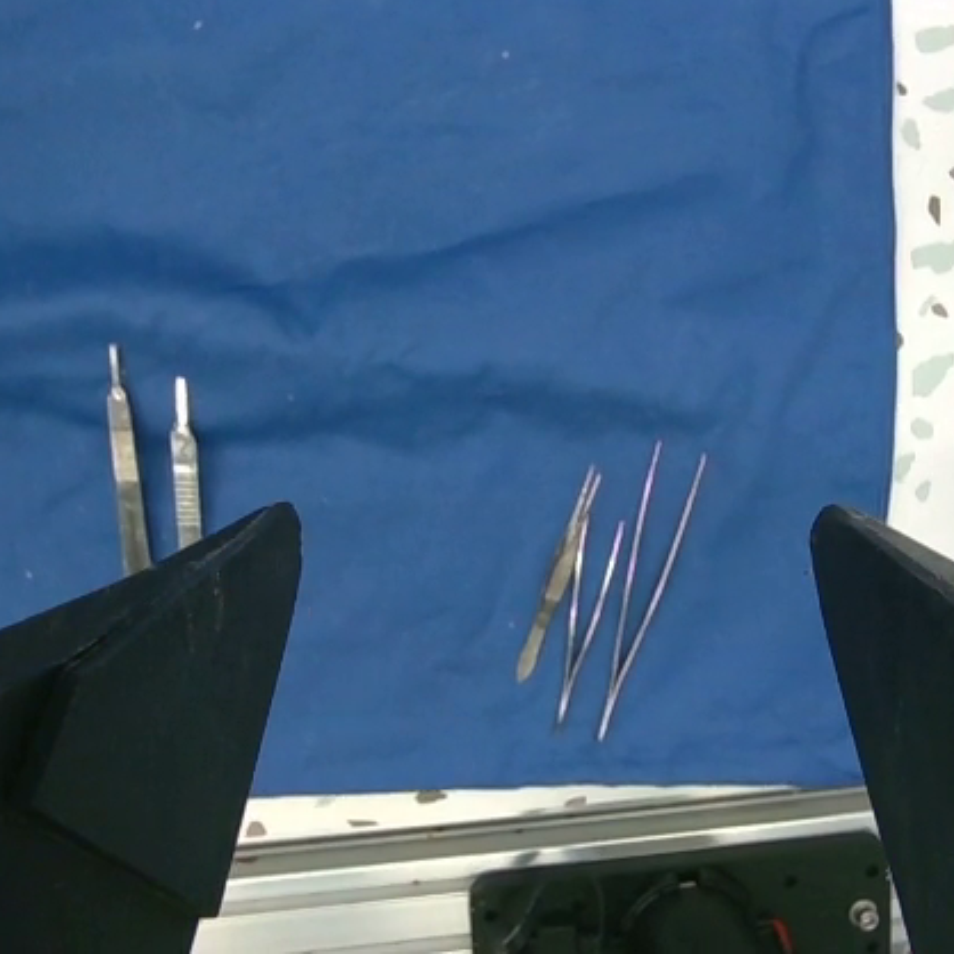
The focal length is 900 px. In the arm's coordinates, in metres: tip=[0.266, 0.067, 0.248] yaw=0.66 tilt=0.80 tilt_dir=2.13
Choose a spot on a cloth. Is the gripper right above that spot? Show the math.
Cloth: at (482, 167)
Going straight down, the gripper lands at: (510, 418)
Offset right in the image ~ -0.011 m
Offset up in the image ~ 0.102 m
Image right, in the arm's axes = (cos(yaw), sin(yaw)) = (cos(0.66), sin(0.66)) = (0.790, 0.613)
Image up, in the arm's axes = (-sin(yaw), cos(yaw)) = (-0.613, 0.790)
Move = offset right * image right + offset up * image up = -0.011 * (0.790, 0.613) + 0.102 * (-0.613, 0.790) = (-0.071, 0.074) m
Target = tip + move = (0.266, 0.067) + (-0.071, 0.074) = (0.195, 0.141) m
Length of the move = sqrt((-0.071)**2 + 0.074**2) = 0.103 m
Lined up (within 0.02 m)? 0.103 >= 0.02, so no
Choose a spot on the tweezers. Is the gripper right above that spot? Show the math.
Tweezers: at (569, 553)
Going straight down, the gripper lands at: (510, 418)
Offset right in the image ~ 0.025 m
Offset up in the image ~ -0.060 m
Image right, in the arm's axes = (cos(yaw), sin(yaw)) = (cos(0.66), sin(0.66)) = (0.790, 0.613)
Image up, in the arm's axes = (-sin(yaw), cos(yaw)) = (-0.613, 0.790)
Move = offset right * image right + offset up * image up = 0.025 * (0.790, 0.613) + (-0.060) * (-0.613, 0.790) = (0.057, -0.032) m
Target = tip + move = (0.266, 0.067) + (0.057, -0.032) = (0.323, 0.035) m
Length of the move = sqrt(0.057**2 + (-0.032)**2) = 0.065 m
Lined up (within 0.02 m)? 0.065 >= 0.02, so no
